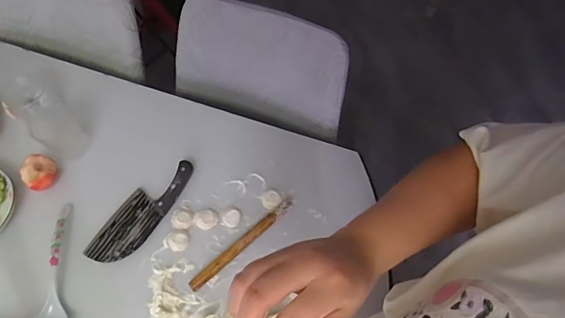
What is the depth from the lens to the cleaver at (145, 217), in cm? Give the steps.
Opposite edges: (187, 160), (99, 261)
True span across the line of sight ≈ 25.4 cm
Apparent span = √((187 − 99)² + (261 − 160)²) = 134 px
Focal length ≈ 410 px
Distance from the camera = focal length × true span / apparent span = 410 × 25.4 / 134 = 77.7 cm
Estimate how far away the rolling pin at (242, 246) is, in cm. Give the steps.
Opposite edges: (191, 288), (292, 199)
True span across the line of sight ≈ 24.3 cm
Apparent span = √((292 − 191)² + (288 − 199)²) = 135 px
Distance from the camera = focal length × true span / apparent span = 410 × 24.3 / 135 = 73.8 cm
